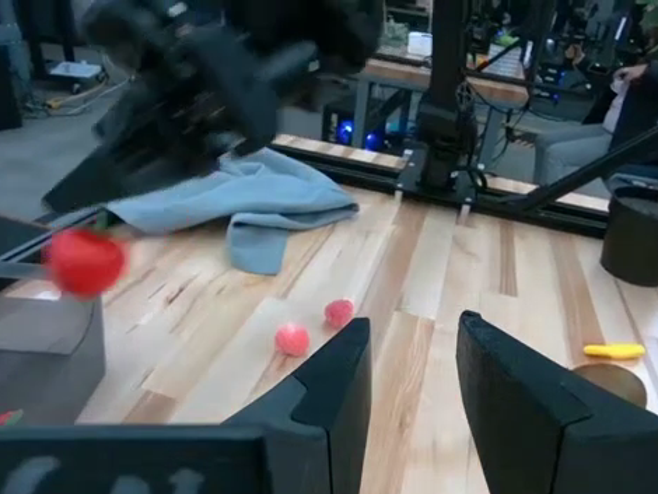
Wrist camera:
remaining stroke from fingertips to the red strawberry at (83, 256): 5.0 in.
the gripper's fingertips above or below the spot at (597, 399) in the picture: Above.
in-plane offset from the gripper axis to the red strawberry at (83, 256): 6.4 in to the left and 1.0 in down.
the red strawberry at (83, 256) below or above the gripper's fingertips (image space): Above.
